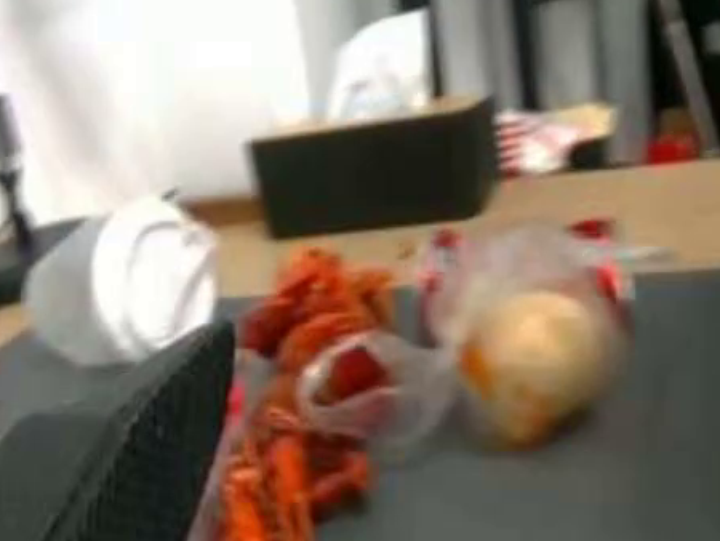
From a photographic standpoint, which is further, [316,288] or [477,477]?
[316,288]

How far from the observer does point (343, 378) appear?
15.78 inches

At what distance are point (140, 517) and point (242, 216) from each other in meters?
0.797

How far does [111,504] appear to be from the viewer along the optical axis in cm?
9.0

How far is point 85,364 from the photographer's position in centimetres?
62.5

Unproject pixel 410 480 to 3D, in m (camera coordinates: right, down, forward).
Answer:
(0.026, 0.080, 0.390)

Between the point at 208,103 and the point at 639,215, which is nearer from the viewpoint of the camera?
the point at 639,215

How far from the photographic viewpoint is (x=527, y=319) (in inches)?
13.38

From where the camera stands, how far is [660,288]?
0.494m

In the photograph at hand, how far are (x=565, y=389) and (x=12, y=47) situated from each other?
0.893 meters

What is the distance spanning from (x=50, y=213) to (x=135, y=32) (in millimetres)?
253

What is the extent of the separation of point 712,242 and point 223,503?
1.230 ft

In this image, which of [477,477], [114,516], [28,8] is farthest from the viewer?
[28,8]

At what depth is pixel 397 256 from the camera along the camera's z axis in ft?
2.194

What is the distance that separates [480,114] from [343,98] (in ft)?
0.530

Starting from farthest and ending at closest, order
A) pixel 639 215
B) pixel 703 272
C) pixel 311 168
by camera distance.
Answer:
pixel 311 168, pixel 639 215, pixel 703 272

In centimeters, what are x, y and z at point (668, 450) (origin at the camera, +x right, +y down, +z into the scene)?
(14.7, 6.5, 35.2)

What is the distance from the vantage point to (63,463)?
91 millimetres

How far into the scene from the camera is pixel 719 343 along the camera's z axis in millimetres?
418

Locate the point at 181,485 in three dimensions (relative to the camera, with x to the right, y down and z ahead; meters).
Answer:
(-0.023, 0.022, 0.107)

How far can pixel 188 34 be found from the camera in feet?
2.864

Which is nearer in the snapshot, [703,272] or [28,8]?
[703,272]

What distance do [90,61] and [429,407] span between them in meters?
0.736
